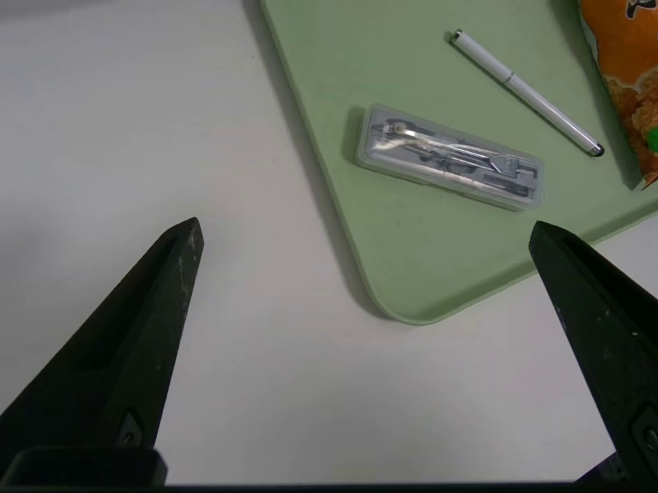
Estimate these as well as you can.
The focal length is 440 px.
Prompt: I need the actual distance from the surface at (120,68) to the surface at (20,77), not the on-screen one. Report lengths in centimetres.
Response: 4.5 cm.

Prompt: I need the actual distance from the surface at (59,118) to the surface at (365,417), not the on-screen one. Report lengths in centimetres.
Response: 22.4 cm.

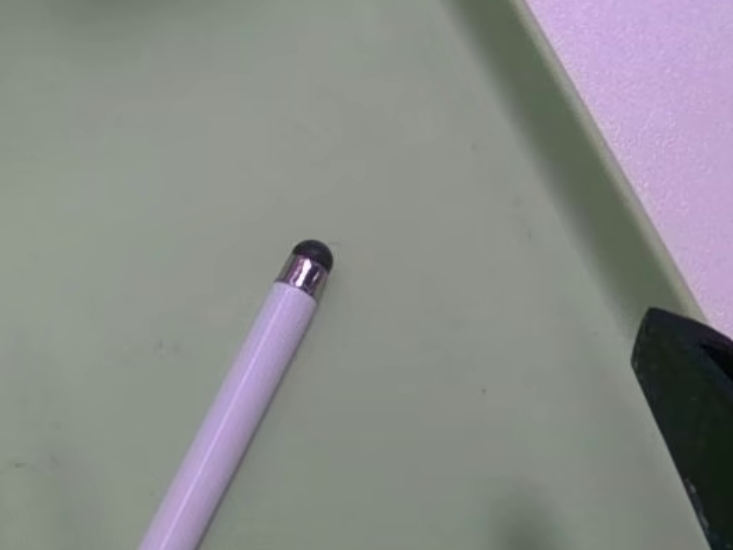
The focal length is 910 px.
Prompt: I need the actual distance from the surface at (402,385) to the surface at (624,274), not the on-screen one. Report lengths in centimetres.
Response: 4.8 cm.

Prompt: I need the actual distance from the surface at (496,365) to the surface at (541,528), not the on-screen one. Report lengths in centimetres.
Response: 3.0 cm.

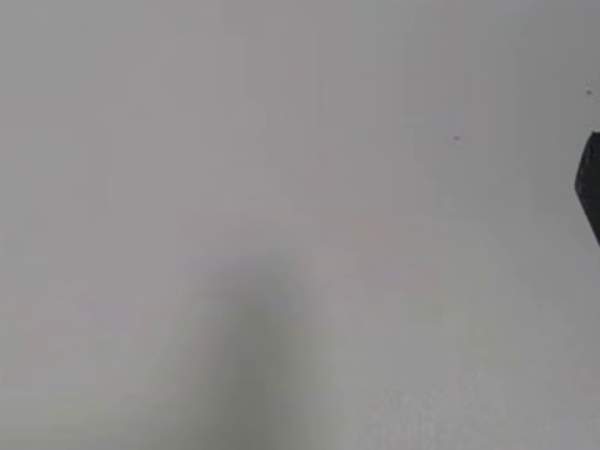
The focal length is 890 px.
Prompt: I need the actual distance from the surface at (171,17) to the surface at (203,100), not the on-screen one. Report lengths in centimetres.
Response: 2.7 cm.

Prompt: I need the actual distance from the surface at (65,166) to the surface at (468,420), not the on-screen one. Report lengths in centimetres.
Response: 11.0 cm.

